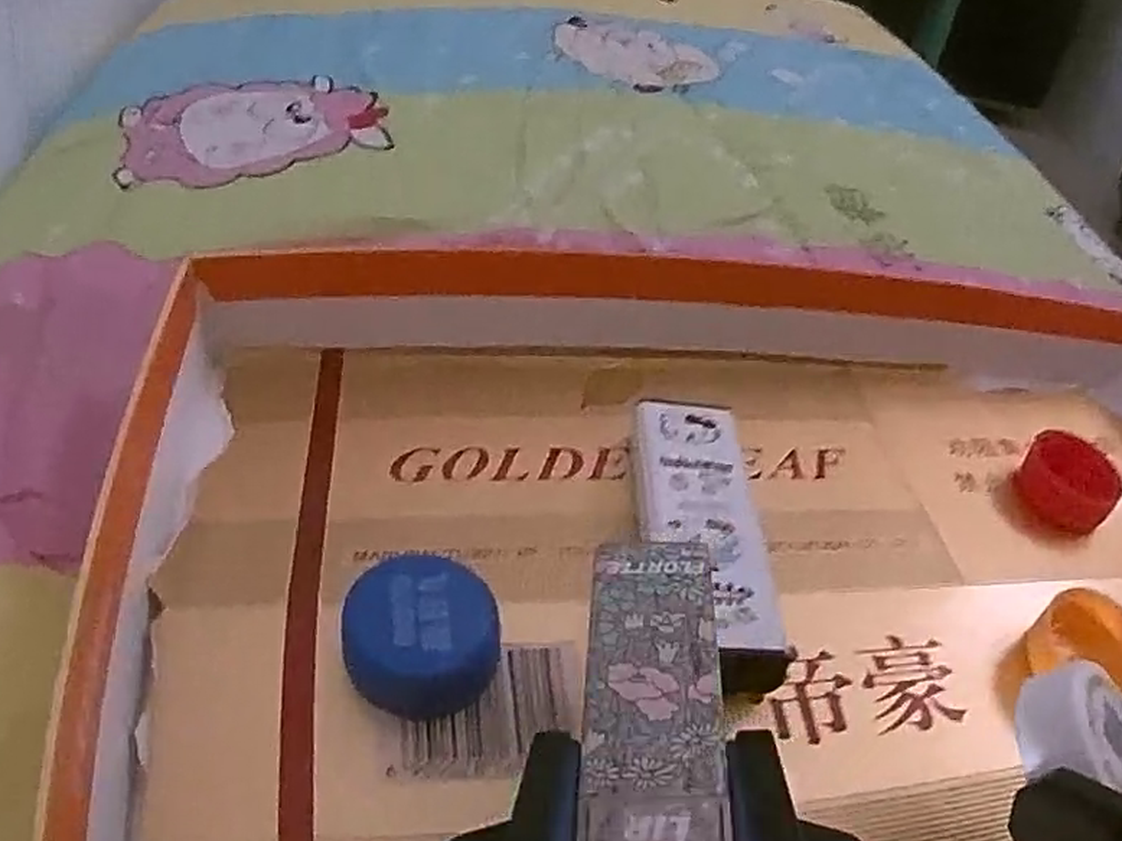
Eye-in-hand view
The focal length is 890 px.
[INFO] the blue cap grasp width (centimetres): 3
[INFO] the cartoon-print quilt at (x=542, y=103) camera depth (centimetres): 35
[INFO] distance camera to the blue cap (centimetres): 15
[INFO] d(the cartoon-print quilt at (x=542, y=103), the blue cap at (x=416, y=618)) (centimetres): 28
